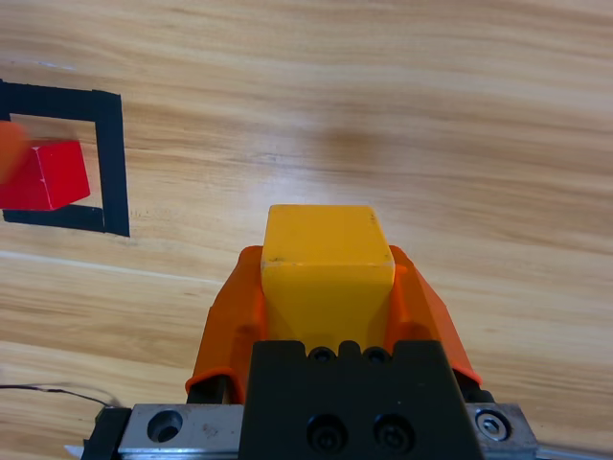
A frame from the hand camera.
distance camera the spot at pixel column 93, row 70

I'd estimate 24.2 centimetres.

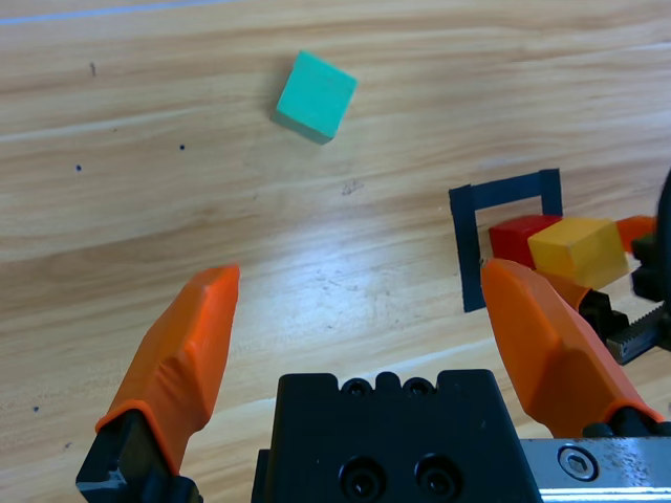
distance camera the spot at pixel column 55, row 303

I'd estimate 27.4 centimetres.

